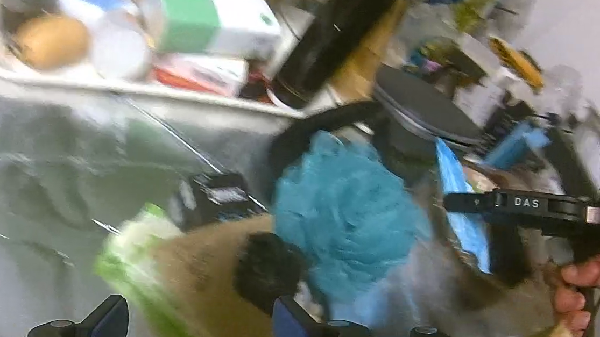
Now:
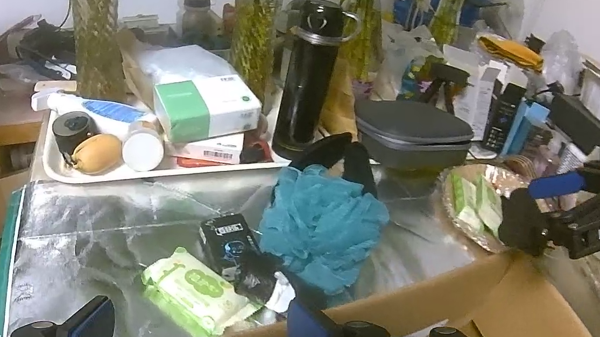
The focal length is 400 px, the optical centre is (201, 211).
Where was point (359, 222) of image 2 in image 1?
[402, 234]
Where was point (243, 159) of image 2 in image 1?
[240, 94]
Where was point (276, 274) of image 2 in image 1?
[300, 282]
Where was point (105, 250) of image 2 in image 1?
[47, 191]
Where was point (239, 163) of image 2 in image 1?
[234, 97]
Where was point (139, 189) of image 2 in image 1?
[100, 102]
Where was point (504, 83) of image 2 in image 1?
[515, 97]
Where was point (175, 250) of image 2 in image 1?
[143, 206]
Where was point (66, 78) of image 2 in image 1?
out of view
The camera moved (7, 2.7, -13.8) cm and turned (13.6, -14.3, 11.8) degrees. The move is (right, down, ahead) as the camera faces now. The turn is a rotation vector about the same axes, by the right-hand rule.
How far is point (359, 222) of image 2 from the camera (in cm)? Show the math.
Match in image 1: (402, 234)
Lens distortion: too large to triangulate
Estimated depth ≈ 36.3 cm
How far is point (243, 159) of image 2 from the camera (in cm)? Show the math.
Match in image 1: (240, 94)
Lens distortion: small
Corrected for the turn = (240, 94) rotated by (-13.6, 14.3, -11.8) degrees = (325, 173)
Disparity in x = 325 - 243 = 82 px
Pixels from centre = 325 - 201 = 124 px
Depth = (focal length · move right - pixels from centre · move ahead) / disparity = (400 · 7 - 124 · (-13.8)) / 82 = (2800 - (-1711.2)) / 82 = 4511.2 / 82 = 55.0 cm
